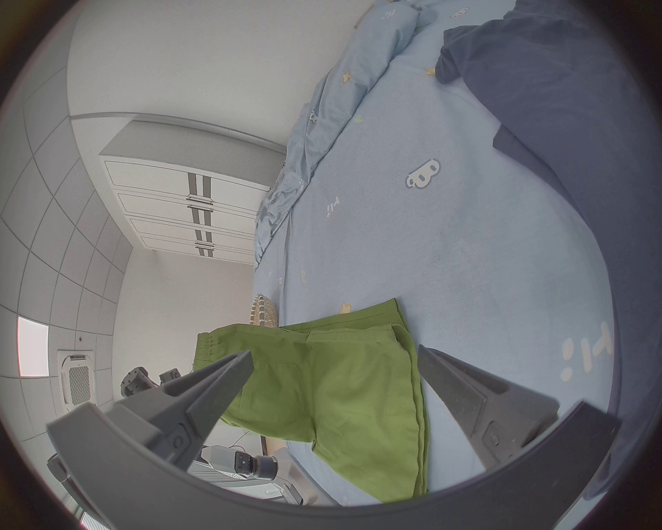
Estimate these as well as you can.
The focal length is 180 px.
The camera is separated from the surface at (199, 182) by 111.4 centimetres.
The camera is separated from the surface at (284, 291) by 61.3 centimetres.
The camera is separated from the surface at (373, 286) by 25.6 centimetres.
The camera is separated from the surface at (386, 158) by 26.4 centimetres.
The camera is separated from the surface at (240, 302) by 253.7 centimetres.
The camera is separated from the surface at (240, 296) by 255.8 centimetres.
